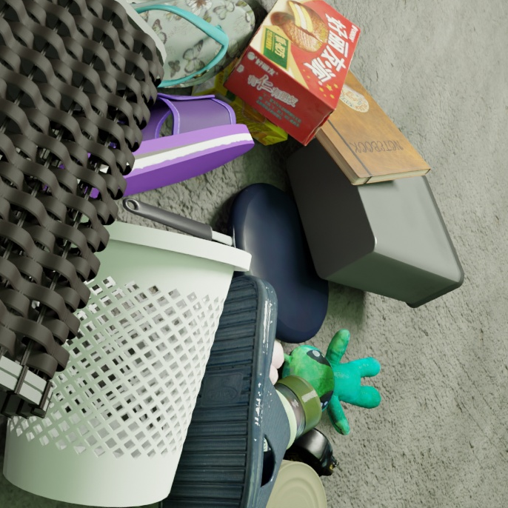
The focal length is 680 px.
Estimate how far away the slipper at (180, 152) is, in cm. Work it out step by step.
Edges: (124, 178), (253, 140)
True span across the view ~ 12.6 cm
Span in pixels = sqrt((253 - 124)**2 + (178 - 140)**2) = 134 px
Distance from the camera = focal length * true span / span in pixels = 680 * 12.6 / 134 = 63.9 cm
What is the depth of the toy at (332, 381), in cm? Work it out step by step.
Edges: (306, 345), (368, 408)
True span across the view ~ 11.2 cm
Span in pixels = sqrt((368 - 306)**2 + (408 - 345)**2) = 88 px
Distance from the camera = focal length * true span / span in pixels = 680 * 11.2 / 88 = 86.5 cm
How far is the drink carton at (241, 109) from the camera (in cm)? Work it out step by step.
Edges: (225, 67), (276, 144)
True span across the view ~ 11.0 cm
Span in pixels = sqrt((276 - 225)**2 + (144 - 67)**2) = 92 px
Distance from the camera = focal length * true span / span in pixels = 680 * 11.0 / 92 = 81.3 cm
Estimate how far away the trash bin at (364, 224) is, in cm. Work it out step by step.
Edges: (288, 158), (462, 283)
True span across the view ~ 28.5 cm
Span in pixels = sqrt((462 - 288)**2 + (283 - 158)**2) = 214 px
Distance from the camera = focal length * true span / span in pixels = 680 * 28.5 / 214 = 90.6 cm
